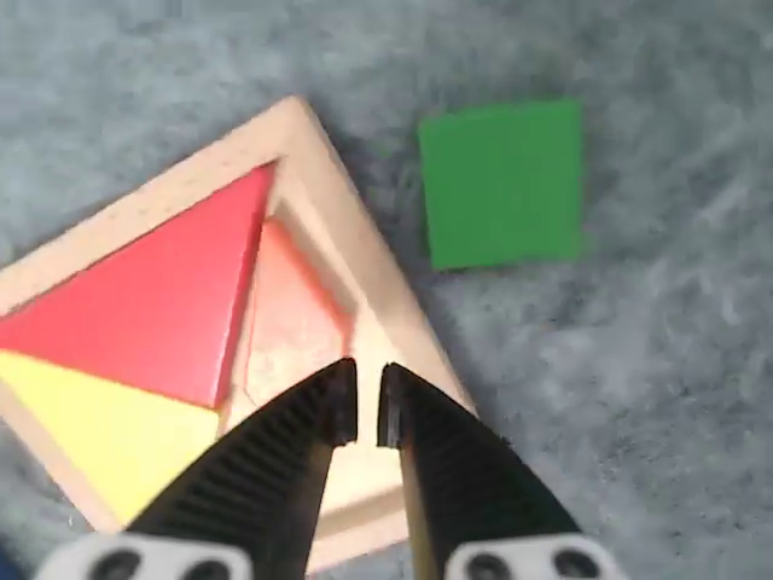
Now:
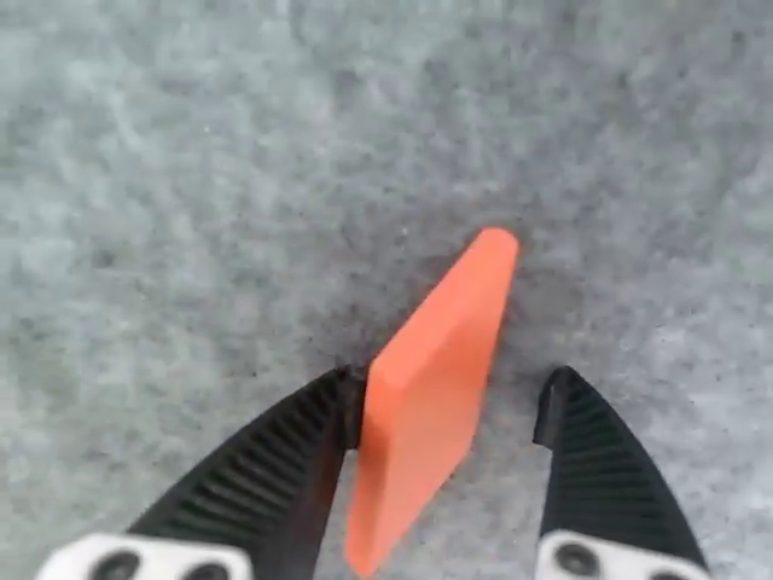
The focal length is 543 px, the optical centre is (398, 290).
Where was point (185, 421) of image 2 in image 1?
[747, 489]
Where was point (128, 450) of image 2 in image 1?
[703, 517]
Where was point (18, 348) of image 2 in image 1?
[628, 459]
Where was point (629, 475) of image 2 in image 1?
on the gripper
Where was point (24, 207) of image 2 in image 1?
[641, 365]
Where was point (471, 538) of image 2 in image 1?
out of view
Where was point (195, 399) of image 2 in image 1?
[756, 472]
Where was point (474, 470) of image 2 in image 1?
out of view
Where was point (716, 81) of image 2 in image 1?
out of view
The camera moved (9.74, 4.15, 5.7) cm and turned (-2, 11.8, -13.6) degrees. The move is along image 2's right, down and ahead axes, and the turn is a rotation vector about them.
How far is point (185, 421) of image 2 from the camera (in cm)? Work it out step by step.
Match in image 1: (747, 489)
Lens distortion: small
Corrected for the turn = (747, 489) rotated by (2, -11.8, 13.6) degrees = (557, 507)
Parallax in x = 557 - 185 = 372 px
Pixels from centre = 557 - 398 = 159 px
Depth = (focal length × move right - pixels from centre × move ahead) / parallax = (543 × 9.74 - 159 × 5.7) / 372 = (5288.82 - 906.3) / 372 = 4382.52 / 372 = 11.8 cm
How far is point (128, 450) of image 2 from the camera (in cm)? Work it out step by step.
Match in image 1: (703, 517)
Lens distortion: small
Corrected for the turn = (703, 517) rotated by (2, -11.8, 13.6) degrees = (515, 526)
Parallax in x = 515 - 128 = 387 px
Pixels from centre = 515 - 398 = 117 px
Depth = (focal length × move right - pixels from centre × move ahead) / parallax = (543 × 9.74 - 117 × 5.7) / 387 = (5288.82 - 666.9) / 387 = 4621.92 / 387 = 11.9 cm
